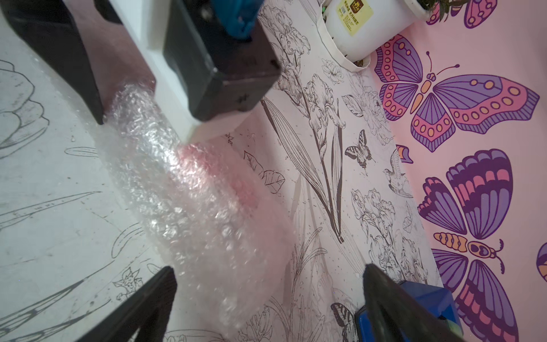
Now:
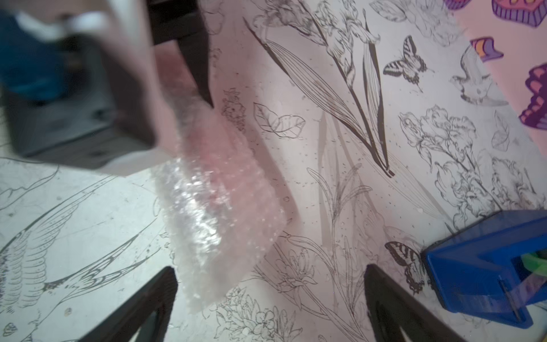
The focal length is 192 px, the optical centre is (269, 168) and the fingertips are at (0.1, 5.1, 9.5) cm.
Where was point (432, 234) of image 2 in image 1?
[363, 298]
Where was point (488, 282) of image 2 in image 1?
out of view
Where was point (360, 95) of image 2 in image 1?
[327, 167]
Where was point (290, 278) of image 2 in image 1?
[249, 340]
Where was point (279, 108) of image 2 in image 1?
[266, 162]
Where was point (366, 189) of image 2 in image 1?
[322, 251]
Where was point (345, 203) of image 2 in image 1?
[306, 263]
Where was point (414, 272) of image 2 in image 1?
[348, 333]
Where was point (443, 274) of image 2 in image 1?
[370, 336]
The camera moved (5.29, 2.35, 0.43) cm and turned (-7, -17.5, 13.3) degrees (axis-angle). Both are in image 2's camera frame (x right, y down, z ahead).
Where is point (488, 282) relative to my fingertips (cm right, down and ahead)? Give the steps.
Same point in image 1: out of view, so can't triangulate
Depth ~ 17.0 cm
Right of the camera ~ 19.5 cm
Down from the camera ~ 9.4 cm
From the fingertips = (right, down, depth) - fingertips = (19.5, 9.4, 17.0) - (0.1, 5.1, 9.5) = (19.4, 4.3, 7.5) cm
Would the fingertips close on that exact spot? no
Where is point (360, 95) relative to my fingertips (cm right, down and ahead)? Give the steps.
Same point in image 1: (327, 167)
Lens distortion: small
Without the rotation = (327, 167) rotated by (7, 17.5, -13.3) degrees = (396, 118)
Shift in x = 396 - 360 = 36 px
Pixels from centre = 396 - 269 = 127 px
Depth = (focal length * move right - pixels from centre * move ahead) / shift = (192 * 5.29 - 127 * 0.43) / 36 = (1015.68 - 54.61) / 36 = 961.07 / 36 = 26.7 cm
Right of the camera ~ 12.7 cm
Down from the camera ~ -9.5 cm
From the fingertips = (right, down, depth) - fingertips = (12.7, -9.5, 26.7) - (0.1, 5.1, 9.5) = (12.6, -14.6, 17.2) cm
Would the fingertips close on that exact spot? no
